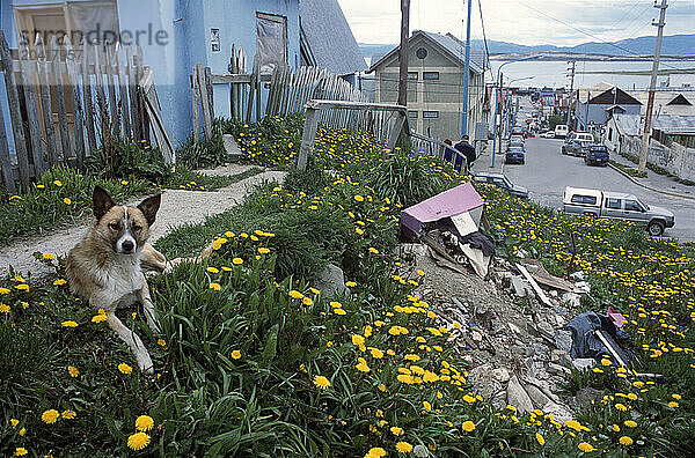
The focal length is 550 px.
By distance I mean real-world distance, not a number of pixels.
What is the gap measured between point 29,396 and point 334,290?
9.10ft

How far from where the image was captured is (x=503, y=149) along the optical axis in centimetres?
5466

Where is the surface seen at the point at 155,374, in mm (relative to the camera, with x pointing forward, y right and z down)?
(3230, -1122, 851)

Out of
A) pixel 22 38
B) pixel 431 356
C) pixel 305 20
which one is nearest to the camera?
pixel 431 356

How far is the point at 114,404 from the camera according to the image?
2.88 m

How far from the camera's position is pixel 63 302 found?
3.62 metres

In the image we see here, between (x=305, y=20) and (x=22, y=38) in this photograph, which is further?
(x=305, y=20)

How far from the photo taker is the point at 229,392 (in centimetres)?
314

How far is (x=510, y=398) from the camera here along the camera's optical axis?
15.5ft

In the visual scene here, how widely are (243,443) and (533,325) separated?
5134 millimetres

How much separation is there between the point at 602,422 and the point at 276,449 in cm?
308

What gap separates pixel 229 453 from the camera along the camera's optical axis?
2.78 meters

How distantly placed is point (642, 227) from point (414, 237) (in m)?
15.3

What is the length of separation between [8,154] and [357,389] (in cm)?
539

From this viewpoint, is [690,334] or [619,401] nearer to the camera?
[619,401]

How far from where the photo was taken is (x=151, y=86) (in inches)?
346

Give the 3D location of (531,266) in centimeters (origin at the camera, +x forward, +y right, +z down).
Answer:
(923, 307, 63)

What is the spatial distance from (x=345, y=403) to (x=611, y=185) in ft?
112

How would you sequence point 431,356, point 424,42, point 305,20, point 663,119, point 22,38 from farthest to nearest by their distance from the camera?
point 663,119
point 424,42
point 305,20
point 22,38
point 431,356

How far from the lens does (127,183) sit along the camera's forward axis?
7516mm

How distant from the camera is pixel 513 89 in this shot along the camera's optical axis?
7869cm

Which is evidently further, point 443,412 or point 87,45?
point 87,45

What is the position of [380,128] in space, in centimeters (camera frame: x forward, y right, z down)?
(1622, 97, -294)
